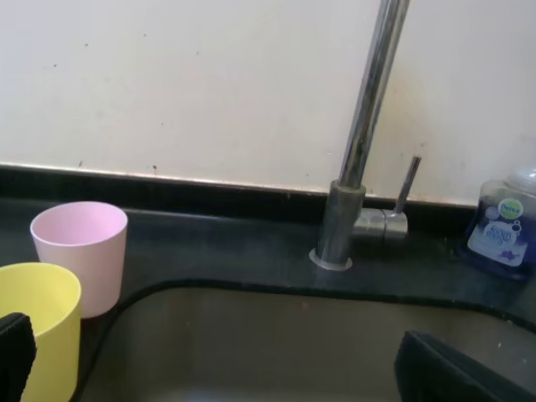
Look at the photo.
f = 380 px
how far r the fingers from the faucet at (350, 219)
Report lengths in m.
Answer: approx 0.336 meters
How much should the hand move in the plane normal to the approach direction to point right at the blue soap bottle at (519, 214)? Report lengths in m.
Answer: 0.322 meters right and 0.120 meters down
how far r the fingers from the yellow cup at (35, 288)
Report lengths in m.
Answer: approx 0.206 meters
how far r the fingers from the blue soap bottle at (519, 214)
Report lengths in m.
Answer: approx 0.447 meters
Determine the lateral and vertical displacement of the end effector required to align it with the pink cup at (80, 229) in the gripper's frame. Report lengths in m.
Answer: 0.124 meters left and 0.100 meters down
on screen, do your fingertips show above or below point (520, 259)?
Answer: below
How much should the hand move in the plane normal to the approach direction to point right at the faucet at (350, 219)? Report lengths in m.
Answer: 0.139 meters right and 0.126 meters down
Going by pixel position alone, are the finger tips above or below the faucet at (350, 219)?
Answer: below
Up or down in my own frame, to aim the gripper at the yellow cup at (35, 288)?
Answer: down
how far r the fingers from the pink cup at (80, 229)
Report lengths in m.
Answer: approx 0.265 meters
